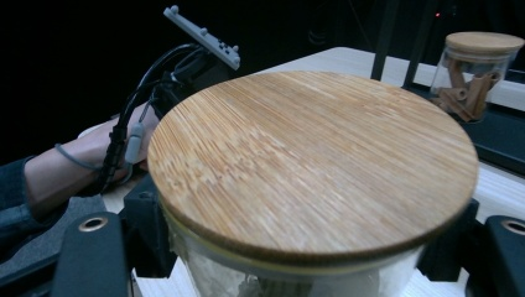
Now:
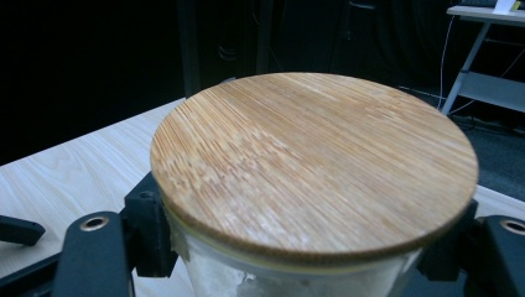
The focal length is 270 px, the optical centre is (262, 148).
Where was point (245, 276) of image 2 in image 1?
moved
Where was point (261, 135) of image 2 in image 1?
moved
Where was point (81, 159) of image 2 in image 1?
hidden
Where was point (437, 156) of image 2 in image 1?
moved
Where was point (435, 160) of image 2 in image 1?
moved
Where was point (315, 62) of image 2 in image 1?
[410, 43]
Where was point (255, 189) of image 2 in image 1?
moved
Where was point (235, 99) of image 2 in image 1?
moved
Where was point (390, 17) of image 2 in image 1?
out of view
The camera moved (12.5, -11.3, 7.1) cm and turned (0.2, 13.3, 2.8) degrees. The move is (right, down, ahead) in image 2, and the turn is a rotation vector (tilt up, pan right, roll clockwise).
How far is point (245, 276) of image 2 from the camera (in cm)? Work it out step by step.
In image 1: it moved, so can't triangulate
Depth by eye: about 6.0 cm
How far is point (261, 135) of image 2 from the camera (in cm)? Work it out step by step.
In image 1: it moved, so can't triangulate
Depth by eye: about 8.2 cm
